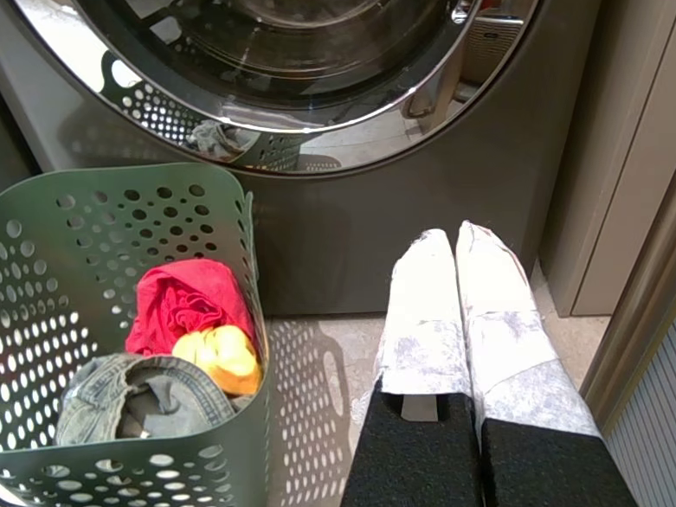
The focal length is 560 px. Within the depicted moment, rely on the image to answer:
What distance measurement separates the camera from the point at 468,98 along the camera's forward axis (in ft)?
2.00

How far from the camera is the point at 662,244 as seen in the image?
338mm

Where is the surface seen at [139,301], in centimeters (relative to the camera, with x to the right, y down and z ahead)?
(-25.3, 6.2, 75.1)

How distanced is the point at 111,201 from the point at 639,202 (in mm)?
664

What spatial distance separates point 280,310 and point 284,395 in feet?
0.45

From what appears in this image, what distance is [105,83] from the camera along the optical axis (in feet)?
2.03

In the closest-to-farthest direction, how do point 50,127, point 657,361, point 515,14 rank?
point 657,361
point 515,14
point 50,127

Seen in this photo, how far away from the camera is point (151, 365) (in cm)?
64.1

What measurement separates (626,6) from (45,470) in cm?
69.6

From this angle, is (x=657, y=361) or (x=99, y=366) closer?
(x=657, y=361)

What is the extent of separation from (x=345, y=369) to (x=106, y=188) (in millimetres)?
398

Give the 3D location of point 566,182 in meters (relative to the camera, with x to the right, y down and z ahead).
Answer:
(0.323, -0.103, 0.763)

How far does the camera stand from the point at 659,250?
34.1cm

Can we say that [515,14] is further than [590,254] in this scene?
No

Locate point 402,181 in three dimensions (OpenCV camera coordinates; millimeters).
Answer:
(81, -91, 696)

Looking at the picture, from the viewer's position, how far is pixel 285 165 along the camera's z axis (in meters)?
0.67

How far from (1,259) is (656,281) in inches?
24.89

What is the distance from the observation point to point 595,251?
0.75 meters

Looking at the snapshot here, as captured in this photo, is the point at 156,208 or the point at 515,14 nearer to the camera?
the point at 515,14

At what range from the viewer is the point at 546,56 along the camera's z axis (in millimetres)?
586

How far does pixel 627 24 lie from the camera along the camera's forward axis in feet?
1.90

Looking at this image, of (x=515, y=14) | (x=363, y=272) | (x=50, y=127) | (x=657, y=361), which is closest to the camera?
(x=657, y=361)

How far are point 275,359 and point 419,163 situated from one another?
373mm
